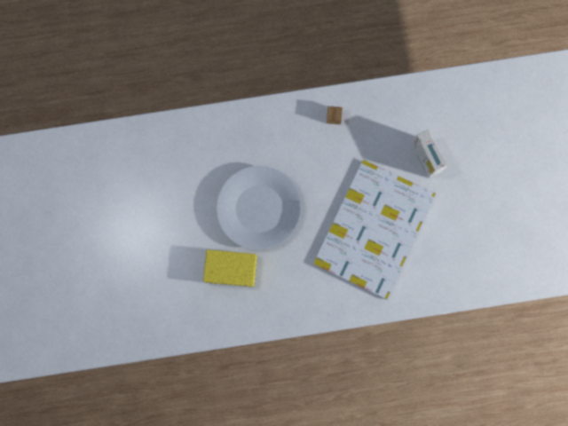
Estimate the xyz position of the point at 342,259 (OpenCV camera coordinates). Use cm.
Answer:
(11.9, 9.5, 137.8)

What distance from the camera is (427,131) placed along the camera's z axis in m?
1.356

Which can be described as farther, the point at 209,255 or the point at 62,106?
the point at 62,106

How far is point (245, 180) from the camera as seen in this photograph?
1.405 m

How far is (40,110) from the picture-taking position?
2.130 metres

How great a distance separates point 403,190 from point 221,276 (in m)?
0.415

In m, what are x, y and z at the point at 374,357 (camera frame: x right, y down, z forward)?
(0.270, 0.428, 1.997)

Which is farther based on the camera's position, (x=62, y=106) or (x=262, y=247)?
(x=62, y=106)

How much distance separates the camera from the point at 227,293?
138.1 centimetres

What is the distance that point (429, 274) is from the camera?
1380 mm

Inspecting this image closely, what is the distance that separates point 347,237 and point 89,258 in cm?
53.6

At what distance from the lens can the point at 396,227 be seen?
1.386 m

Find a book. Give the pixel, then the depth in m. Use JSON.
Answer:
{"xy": [374, 229], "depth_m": 1.386}

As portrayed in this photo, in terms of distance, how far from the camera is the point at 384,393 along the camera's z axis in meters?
1.981

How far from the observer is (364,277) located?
54.01 inches

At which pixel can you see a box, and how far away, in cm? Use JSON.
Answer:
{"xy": [428, 153], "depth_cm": 134.9}

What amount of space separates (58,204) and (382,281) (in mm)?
694

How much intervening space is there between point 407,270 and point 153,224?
21.09 inches
